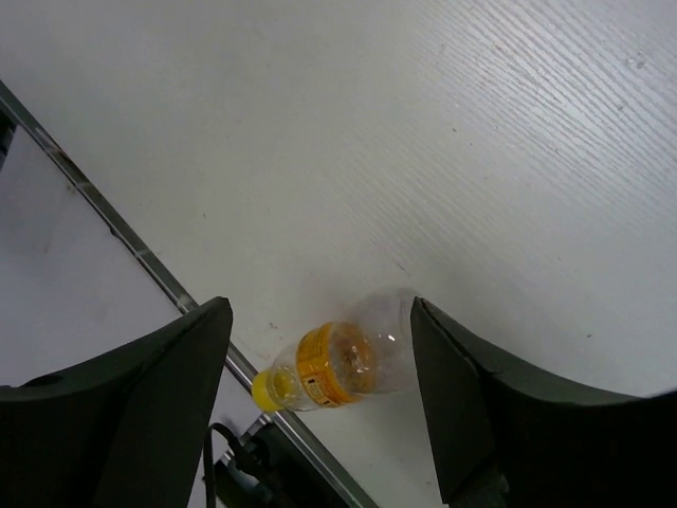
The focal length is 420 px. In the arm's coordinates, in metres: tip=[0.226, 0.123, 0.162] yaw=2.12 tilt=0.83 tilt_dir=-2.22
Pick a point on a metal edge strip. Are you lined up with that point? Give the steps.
Metal edge strip: at (154, 269)
Going straight down, the gripper lands at: (410, 258)
Offset right in the image ≈ -0.237 m
Offset up in the image ≈ -0.024 m
Image right, in the arm's axes = (cos(yaw), sin(yaw)) = (cos(2.12), sin(2.12)) = (-0.522, 0.853)
Image up, in the arm's axes = (-sin(yaw), cos(yaw)) = (-0.853, -0.522)
Move = offset right × image right + offset up × image up = -0.237 × (-0.522, 0.853) + (-0.024) × (-0.853, -0.522) = (0.144, -0.190) m
Goal = tip + move = (0.226, 0.123) + (0.144, -0.190) = (0.370, -0.067) m
Length of the move = √(0.144² + (-0.190)²) = 0.238 m
Lined up (within 0.02 m)? 0.238 ≥ 0.02, so no
